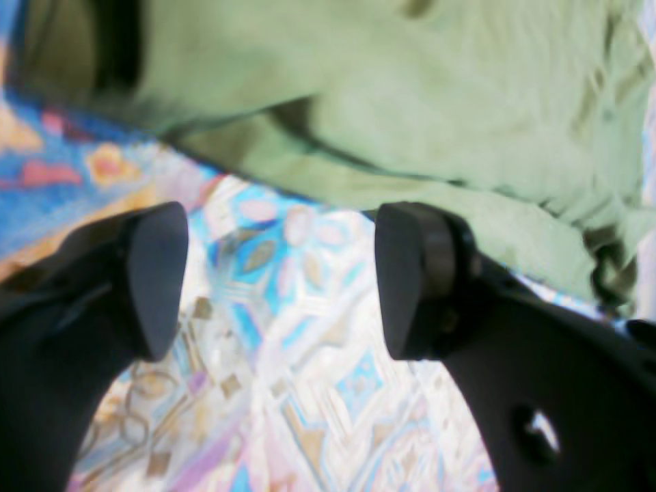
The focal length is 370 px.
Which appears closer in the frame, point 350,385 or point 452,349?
point 452,349

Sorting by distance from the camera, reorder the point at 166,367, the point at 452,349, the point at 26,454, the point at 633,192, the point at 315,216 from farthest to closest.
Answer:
the point at 633,192
the point at 315,216
the point at 166,367
the point at 452,349
the point at 26,454

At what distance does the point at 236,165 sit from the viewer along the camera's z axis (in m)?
0.126

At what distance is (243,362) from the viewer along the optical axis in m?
0.137

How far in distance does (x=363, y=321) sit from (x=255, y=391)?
0.065 m

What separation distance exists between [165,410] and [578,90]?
430 mm

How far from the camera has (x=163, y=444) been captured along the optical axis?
115mm

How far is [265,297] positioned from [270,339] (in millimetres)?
17

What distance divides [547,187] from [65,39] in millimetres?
325

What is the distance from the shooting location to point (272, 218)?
0.469 ft

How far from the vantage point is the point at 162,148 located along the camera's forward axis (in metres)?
0.113

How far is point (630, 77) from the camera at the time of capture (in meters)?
0.450

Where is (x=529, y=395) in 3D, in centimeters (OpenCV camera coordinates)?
(3.7, 2.8, 7.2)

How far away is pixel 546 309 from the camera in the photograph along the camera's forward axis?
0.069 m

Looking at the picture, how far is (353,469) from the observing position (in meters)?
0.184

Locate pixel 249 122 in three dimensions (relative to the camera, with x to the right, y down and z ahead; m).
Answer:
(-0.026, -0.040, 0.119)

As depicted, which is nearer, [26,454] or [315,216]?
[26,454]

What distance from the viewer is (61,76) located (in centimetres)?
9.2

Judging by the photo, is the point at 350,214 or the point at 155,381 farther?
the point at 350,214

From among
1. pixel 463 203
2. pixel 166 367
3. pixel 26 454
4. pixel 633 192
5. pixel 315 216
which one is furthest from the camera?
pixel 633 192

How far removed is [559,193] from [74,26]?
13.63 inches

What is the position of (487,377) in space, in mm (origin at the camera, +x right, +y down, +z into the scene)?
(34, 28, 82)

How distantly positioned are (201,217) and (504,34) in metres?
0.254
